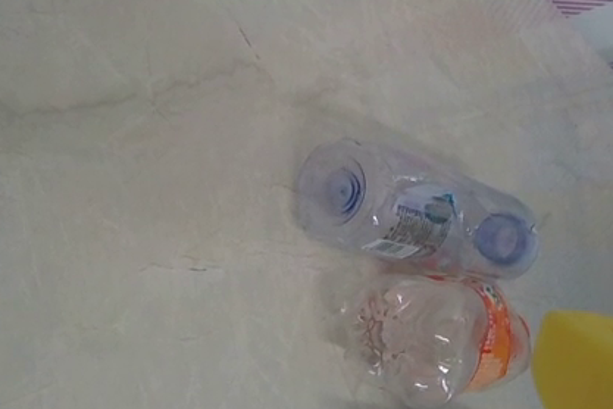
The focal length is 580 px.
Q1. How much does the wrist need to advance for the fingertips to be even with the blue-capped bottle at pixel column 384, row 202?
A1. Looks like 14.2 centimeters.

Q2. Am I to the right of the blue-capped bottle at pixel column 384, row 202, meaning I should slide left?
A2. No.

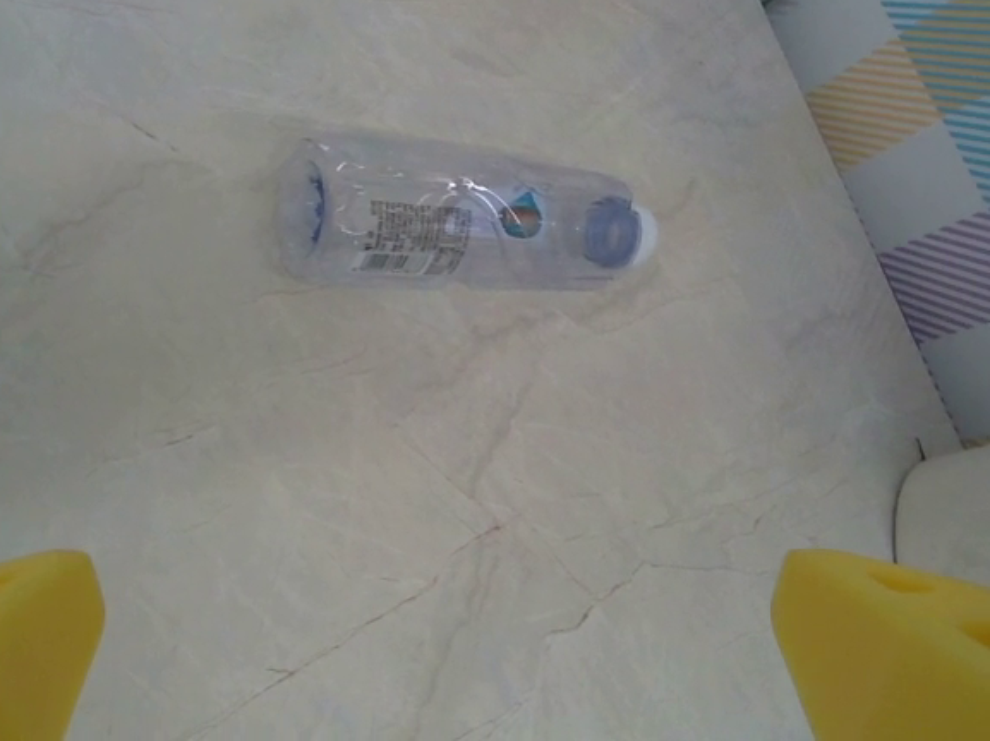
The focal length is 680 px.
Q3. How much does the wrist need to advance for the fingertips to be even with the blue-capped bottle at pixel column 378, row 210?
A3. Looks like 15.6 centimeters.

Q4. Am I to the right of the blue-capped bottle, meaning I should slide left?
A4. Yes.

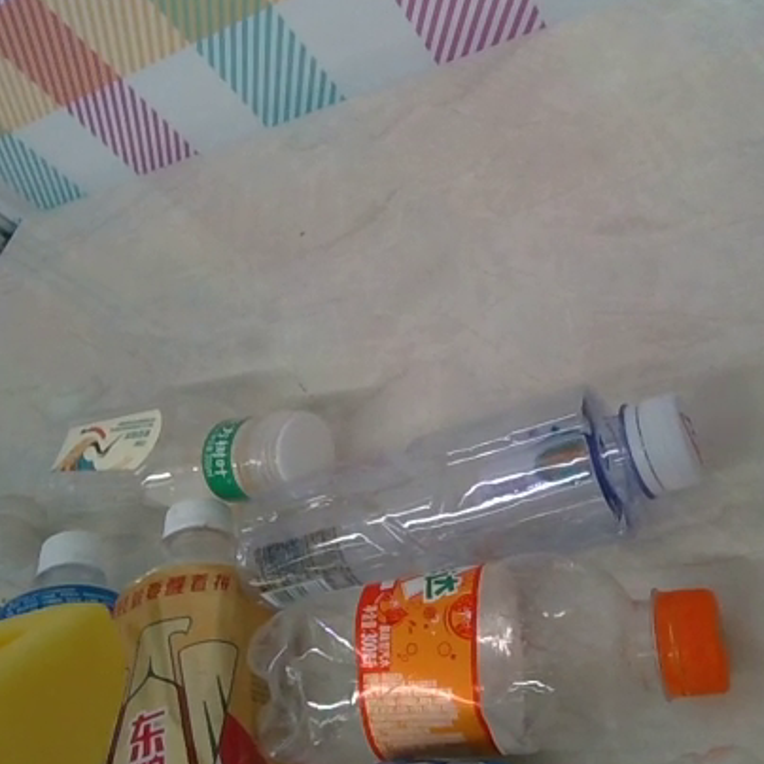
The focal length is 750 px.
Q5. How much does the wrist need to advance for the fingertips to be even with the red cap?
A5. Looks like 8.5 centimeters.

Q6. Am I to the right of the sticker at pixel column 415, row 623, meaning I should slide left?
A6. Yes.

